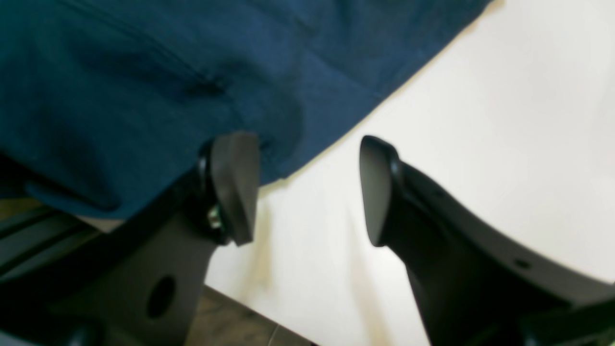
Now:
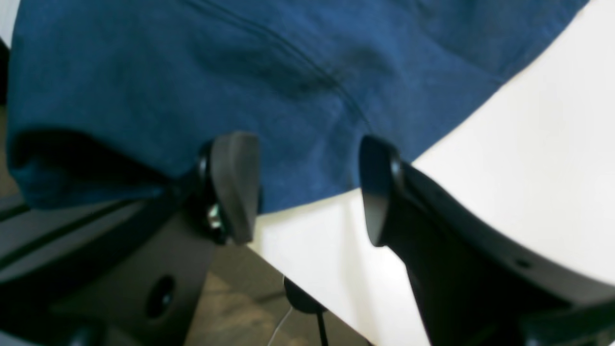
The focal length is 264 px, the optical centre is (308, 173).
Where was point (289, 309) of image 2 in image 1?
hidden
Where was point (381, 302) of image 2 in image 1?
[309, 297]
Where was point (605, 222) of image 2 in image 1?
[506, 193]
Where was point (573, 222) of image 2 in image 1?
[476, 197]
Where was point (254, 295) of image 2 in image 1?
[242, 310]
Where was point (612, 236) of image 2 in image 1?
[516, 206]
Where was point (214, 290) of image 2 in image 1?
[201, 311]
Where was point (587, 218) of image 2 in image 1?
[489, 192]
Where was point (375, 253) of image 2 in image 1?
[294, 251]
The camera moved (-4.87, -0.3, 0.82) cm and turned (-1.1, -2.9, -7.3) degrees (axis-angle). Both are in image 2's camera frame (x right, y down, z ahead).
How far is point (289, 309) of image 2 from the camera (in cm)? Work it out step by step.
Same point in image 1: hidden, so can't triangulate
Depth by eye ≈ 100.3 cm
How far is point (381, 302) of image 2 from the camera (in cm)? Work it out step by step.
Same point in image 1: (309, 297)
Lens distortion: small
Corrected for the turn = (309, 297) rotated by (1.1, 2.9, 7.3) degrees = (307, 291)
Disparity in x = 307 - 381 = -74 px
Pixels from centre = 307 - 308 = -1 px
Depth = (focal length * move right - pixels from centre * move ahead) / disparity = (264 * (-4.87) - (-1) * 0.82) / (-74) = (-1285.68 - (-0.82)) / (-74) = -1284.86 / (-74) = 17.4 cm
